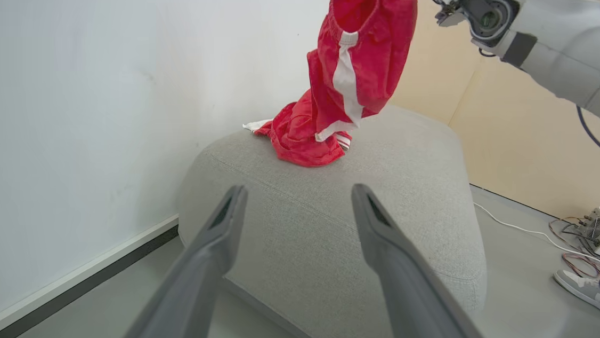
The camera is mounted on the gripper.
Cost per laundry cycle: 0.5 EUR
### Give the depth of the large light grey upholstered sofa at (430, 182) relative to the camera. Answer in centimeters.
50.1

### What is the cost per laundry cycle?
0.5 EUR

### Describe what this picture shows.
A red cloth item with white stripes is partly lifted above a light grey padded seat, with gripper fingers in the foreground and part of a robot arm at the upper right.

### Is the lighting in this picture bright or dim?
Bright and fairly even

### I wonder if the point at (279, 0) is further away from the camera than the crumpled red garment at (297, 144).
Yes.

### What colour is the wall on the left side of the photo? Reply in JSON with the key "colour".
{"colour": "white"}

